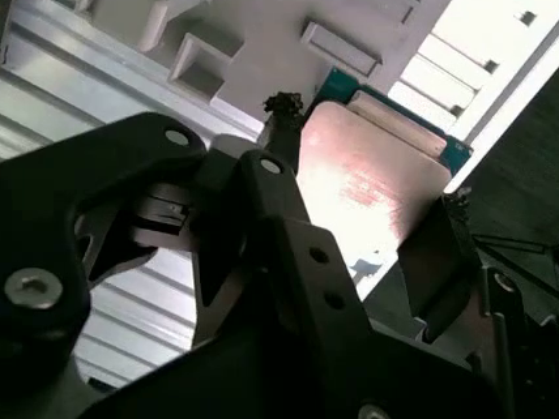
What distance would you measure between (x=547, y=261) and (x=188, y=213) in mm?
1386

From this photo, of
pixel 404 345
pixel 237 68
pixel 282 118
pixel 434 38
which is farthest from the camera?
pixel 237 68

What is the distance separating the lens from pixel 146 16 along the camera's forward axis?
235 mm

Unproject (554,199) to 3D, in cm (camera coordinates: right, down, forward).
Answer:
(72.1, -2.7, 130.3)

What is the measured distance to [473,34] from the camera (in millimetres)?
353

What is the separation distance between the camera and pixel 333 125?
0.445 feet

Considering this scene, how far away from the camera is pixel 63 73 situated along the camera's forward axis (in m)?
0.413

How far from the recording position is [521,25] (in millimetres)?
345

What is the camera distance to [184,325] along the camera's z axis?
536 mm

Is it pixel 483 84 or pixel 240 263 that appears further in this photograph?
pixel 483 84

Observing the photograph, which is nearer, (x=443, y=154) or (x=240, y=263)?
(x=240, y=263)

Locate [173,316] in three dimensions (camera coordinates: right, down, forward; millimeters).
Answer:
(-106, 107, 530)

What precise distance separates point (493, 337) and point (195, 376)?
55mm

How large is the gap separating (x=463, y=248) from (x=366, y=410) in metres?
0.074

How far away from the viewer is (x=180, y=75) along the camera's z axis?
0.362 m

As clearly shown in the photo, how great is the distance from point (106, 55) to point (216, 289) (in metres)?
0.344

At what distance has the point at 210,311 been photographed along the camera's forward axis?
0.101 m

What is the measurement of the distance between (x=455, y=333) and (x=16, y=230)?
8.6cm

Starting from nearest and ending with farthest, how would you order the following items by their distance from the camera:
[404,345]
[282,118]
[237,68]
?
[404,345]
[282,118]
[237,68]

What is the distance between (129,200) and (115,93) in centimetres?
34.3

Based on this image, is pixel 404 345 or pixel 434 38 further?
pixel 434 38

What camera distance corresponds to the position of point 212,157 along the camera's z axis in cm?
11.4

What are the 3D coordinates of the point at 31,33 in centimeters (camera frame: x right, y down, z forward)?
(-18.5, -13.2, 40.1)
